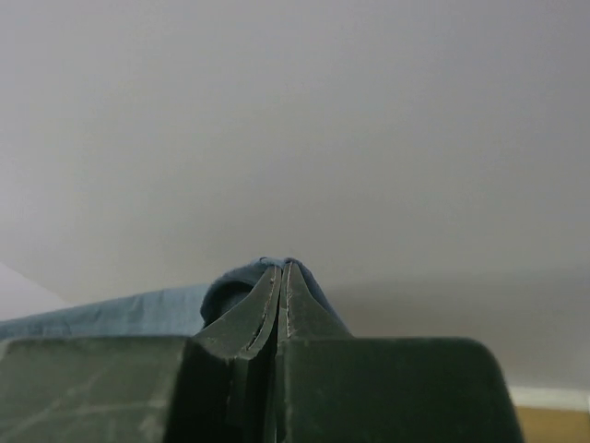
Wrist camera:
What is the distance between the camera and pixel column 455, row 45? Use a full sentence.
The z-distance from the camera to pixel column 455, row 45 is 0.216 m.

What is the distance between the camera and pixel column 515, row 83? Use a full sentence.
The z-distance from the camera to pixel column 515, row 83 is 0.220 m.

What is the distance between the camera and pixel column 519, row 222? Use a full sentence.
The z-distance from the camera to pixel column 519, row 222 is 0.289 m.

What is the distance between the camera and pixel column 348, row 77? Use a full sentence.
The z-distance from the camera to pixel column 348, row 77 is 0.250 m.

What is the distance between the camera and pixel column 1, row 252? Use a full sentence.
The z-distance from the camera to pixel column 1, row 252 is 0.666 m.

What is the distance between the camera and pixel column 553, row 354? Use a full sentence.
The z-distance from the camera to pixel column 553, row 354 is 0.415 m.

